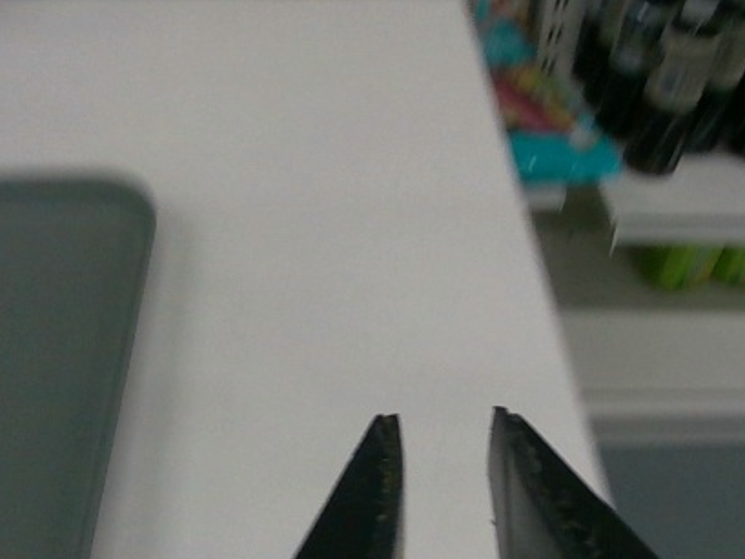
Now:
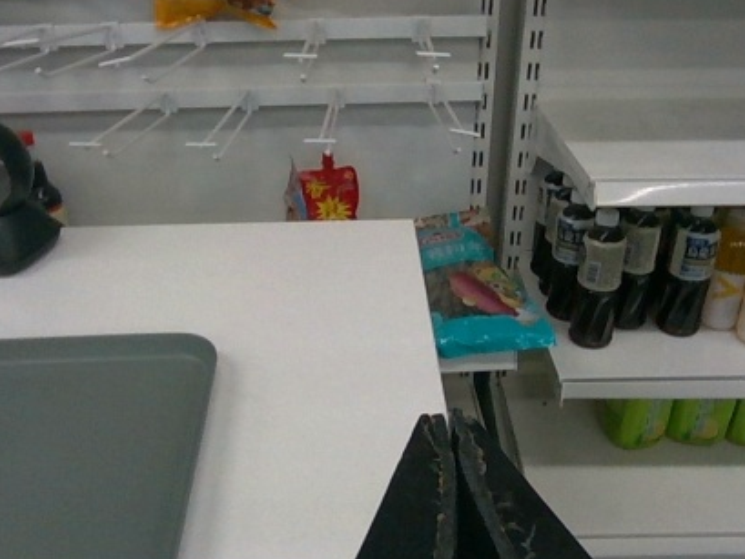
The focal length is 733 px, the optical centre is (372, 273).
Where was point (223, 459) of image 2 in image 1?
[170, 410]
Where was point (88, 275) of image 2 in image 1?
out of view
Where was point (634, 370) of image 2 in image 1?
[705, 207]
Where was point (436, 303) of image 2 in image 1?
hidden
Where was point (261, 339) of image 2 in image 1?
[234, 179]
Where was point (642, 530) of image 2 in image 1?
[680, 387]
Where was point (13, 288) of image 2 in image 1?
out of view
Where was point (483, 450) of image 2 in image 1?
on the gripper
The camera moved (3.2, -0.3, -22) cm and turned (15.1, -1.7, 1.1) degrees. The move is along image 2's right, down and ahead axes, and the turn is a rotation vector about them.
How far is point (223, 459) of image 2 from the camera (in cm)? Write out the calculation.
In image 1: (170, 410)
Lens distortion: small
Without the rotation = (170, 410) rotated by (-15.1, 1.7, -1.1) degrees = (181, 628)
Parallax in y = 628 - 459 = 169 px
Pixels from centre = 628 - 273 = 355 px
Depth = (focal length * move down - pixels from centre * move ahead) / parallax = (733 * (-0.3) - 355 * (-22)) / 169 = (-219.9 - (-7810)) / 169 = 7590.1 / 169 = 44.9 cm
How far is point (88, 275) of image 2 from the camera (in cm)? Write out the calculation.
In image 1: out of view, so can't triangulate
Depth ~ 65.4 cm
